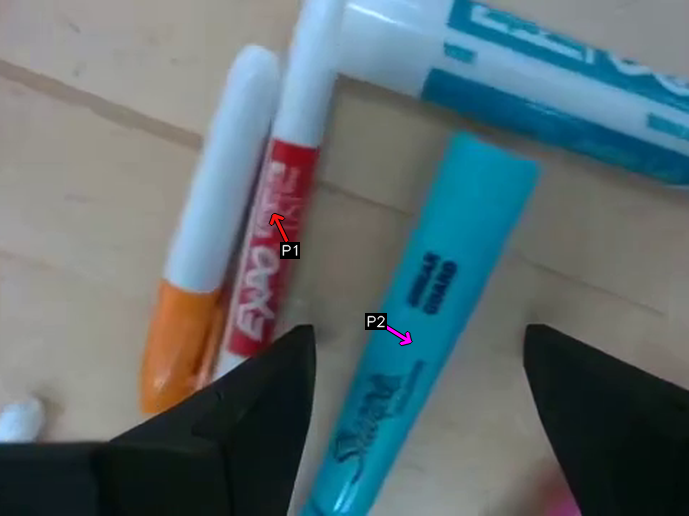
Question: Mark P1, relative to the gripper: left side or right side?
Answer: left

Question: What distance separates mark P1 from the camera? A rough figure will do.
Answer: 4 inches

